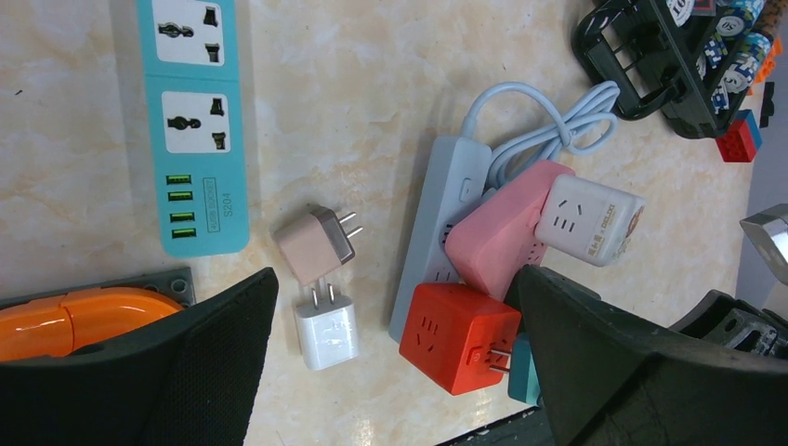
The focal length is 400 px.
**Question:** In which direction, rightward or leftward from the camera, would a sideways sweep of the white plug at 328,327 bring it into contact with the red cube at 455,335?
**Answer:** rightward

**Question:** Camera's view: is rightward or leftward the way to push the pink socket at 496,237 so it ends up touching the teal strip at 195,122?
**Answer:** leftward

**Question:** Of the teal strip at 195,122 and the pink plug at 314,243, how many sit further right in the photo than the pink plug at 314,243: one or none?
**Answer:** none

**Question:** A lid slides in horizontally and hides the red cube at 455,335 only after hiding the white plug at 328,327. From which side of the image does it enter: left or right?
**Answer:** left

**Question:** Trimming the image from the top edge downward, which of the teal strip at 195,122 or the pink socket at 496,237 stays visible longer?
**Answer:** the pink socket

